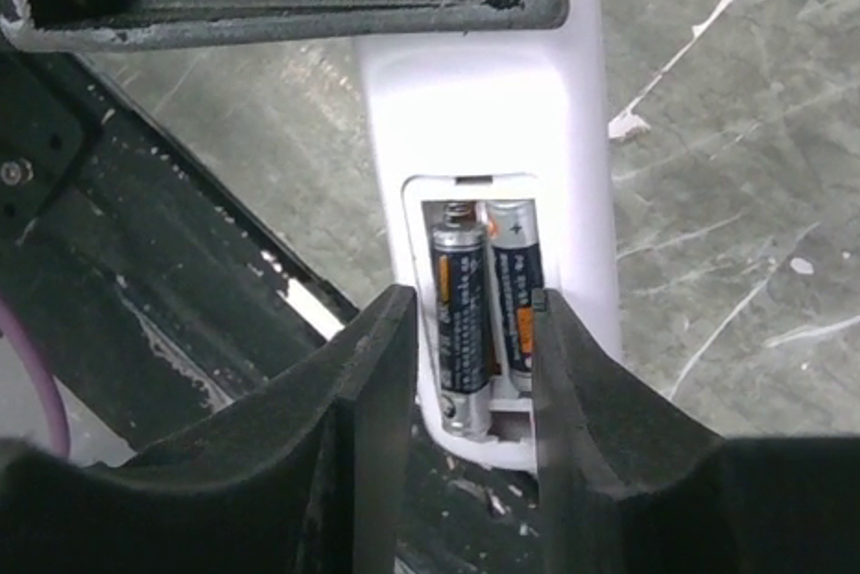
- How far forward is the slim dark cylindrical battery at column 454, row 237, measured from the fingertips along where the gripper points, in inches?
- around 0.3 inches
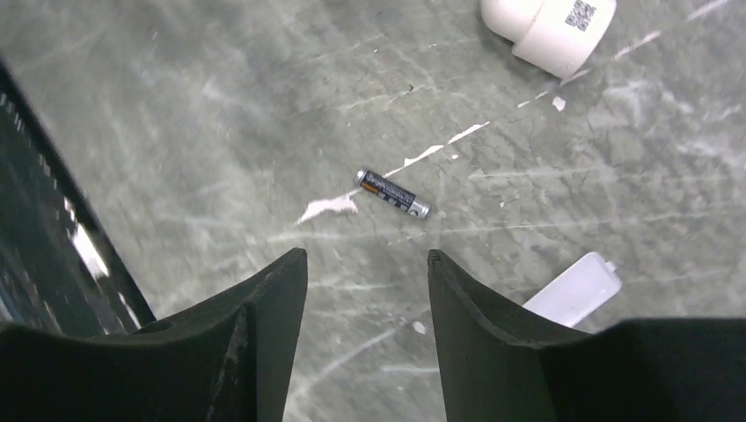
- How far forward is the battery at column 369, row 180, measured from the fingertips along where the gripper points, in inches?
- around 2.2 inches
